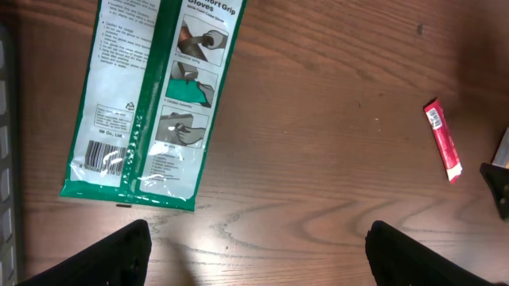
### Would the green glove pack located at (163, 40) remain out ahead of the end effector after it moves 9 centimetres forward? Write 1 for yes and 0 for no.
1

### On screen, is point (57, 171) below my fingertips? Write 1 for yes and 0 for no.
0

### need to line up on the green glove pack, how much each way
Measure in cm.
9.4 centimetres to the left, 5.2 centimetres up

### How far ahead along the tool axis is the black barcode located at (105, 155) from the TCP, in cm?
16.1 centimetres

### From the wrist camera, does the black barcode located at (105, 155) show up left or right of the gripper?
left

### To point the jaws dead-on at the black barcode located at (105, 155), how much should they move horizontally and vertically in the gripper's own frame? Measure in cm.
15.6 centimetres to the left, 5.5 centimetres down

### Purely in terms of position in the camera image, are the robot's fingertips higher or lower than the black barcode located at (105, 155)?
lower

